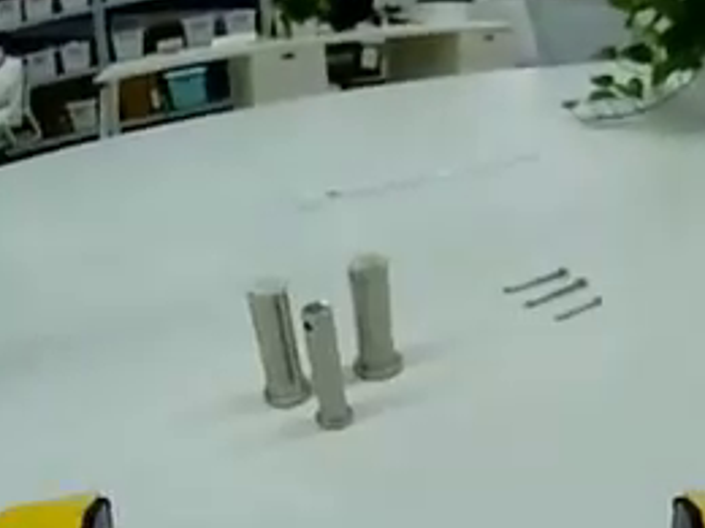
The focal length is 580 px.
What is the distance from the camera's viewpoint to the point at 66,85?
14.472 ft

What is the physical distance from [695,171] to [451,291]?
1.233 feet

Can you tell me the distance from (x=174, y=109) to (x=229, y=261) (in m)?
4.458

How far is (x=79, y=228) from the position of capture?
56.0 cm

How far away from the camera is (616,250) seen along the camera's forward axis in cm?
40.1

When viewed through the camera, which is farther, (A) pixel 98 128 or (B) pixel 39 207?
(A) pixel 98 128

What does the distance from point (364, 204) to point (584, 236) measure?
0.205 m

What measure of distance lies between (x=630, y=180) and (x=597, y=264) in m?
0.209

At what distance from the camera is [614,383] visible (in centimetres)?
27.0

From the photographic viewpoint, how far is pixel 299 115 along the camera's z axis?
972 millimetres

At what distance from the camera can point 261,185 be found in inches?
24.44

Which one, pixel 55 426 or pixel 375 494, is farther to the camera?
pixel 55 426

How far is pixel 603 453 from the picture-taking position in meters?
0.229

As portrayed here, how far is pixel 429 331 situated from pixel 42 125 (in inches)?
202.03

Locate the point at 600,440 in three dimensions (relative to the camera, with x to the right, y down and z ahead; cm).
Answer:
(11.2, 8.1, 23.7)

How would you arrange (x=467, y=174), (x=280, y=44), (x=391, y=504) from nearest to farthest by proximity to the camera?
(x=391, y=504)
(x=467, y=174)
(x=280, y=44)

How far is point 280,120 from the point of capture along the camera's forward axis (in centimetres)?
94.8

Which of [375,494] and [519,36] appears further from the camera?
[519,36]

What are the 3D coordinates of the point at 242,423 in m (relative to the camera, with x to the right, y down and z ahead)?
(-0.055, 0.079, 0.276)

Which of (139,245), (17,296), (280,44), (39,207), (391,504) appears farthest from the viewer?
(280,44)

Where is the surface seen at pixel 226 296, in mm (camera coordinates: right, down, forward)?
(-89, 23, 398)

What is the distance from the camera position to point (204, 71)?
175.31 inches

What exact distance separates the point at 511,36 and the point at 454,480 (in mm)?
3438
